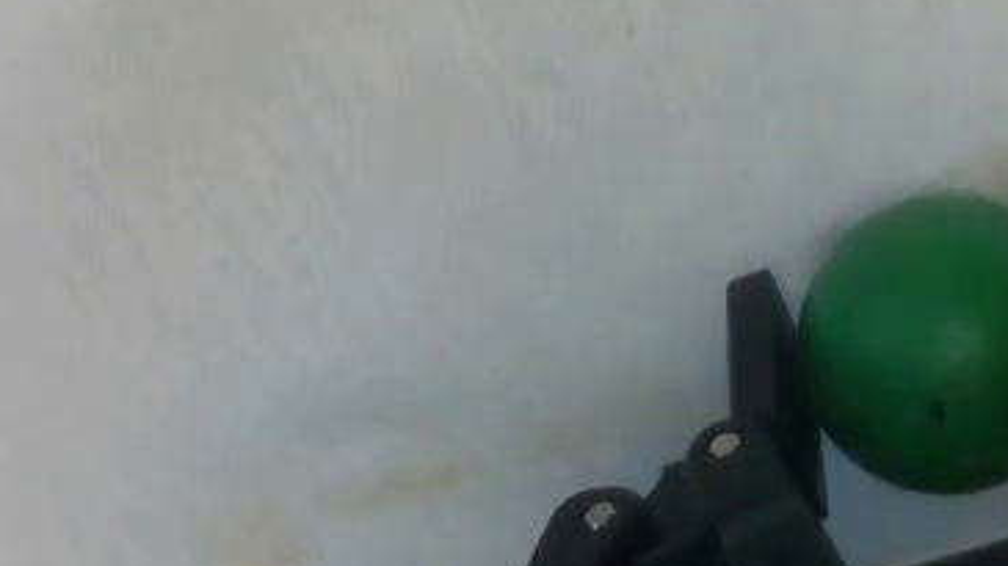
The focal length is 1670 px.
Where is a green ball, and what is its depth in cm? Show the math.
Position in the image: (943, 343)
Opposite edges: (903, 487), (978, 196)
Size in the image = sqrt((978 - 903)**2 + (487 - 196)**2) = 301 px
True size ~ 4.2 cm
Distance from the camera = focal length * true size / size in the image = 1670 * 4.2 / 301 = 23.3 cm
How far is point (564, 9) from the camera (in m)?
0.249
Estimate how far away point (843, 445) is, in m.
0.244
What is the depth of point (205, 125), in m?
0.267
